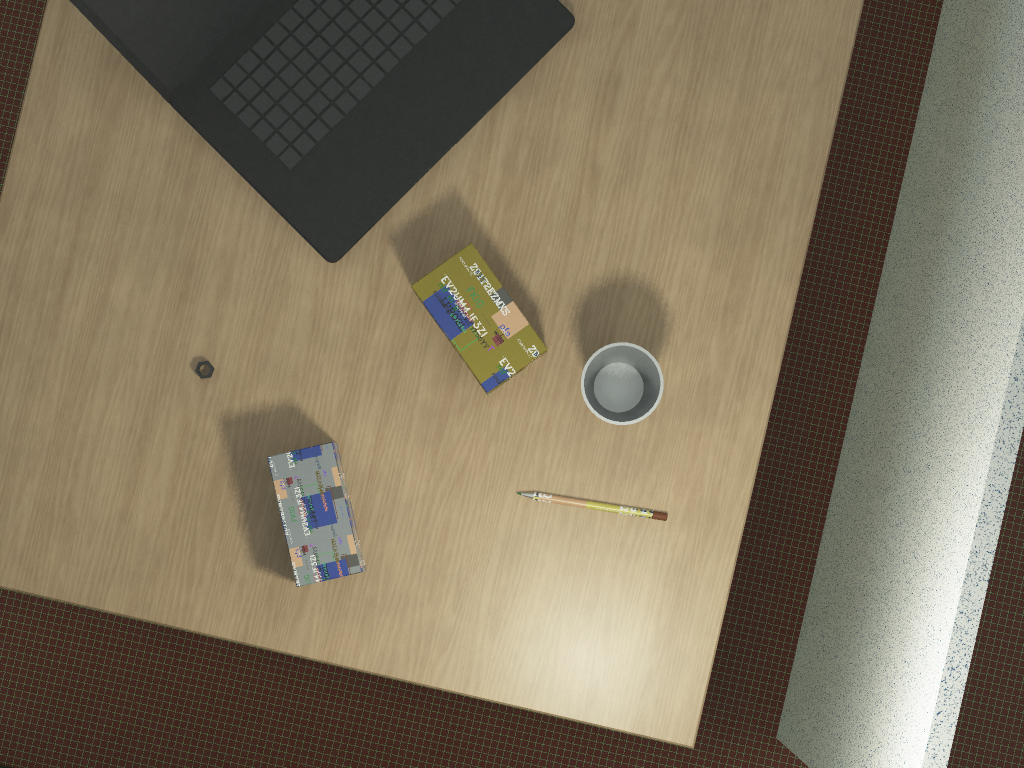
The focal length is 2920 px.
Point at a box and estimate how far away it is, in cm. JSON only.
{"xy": [316, 514], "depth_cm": 274.8}
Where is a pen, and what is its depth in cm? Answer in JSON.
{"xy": [596, 506], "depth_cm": 282.0}
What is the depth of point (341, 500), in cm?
274.9
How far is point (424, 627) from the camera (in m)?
2.823
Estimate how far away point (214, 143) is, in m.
2.830
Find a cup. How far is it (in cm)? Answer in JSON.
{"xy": [622, 383], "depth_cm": 282.9}
